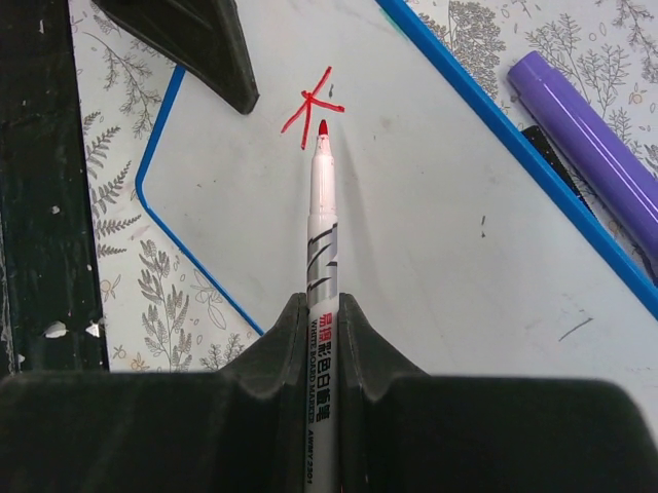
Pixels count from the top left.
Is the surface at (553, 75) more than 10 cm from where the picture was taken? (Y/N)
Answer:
Y
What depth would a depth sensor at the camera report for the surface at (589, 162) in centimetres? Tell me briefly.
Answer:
I'd estimate 29.3 cm.
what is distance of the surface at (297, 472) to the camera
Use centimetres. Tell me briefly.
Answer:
About 6.6 cm from the camera.
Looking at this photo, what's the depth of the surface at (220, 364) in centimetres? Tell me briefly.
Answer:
It's about 29.7 cm away.
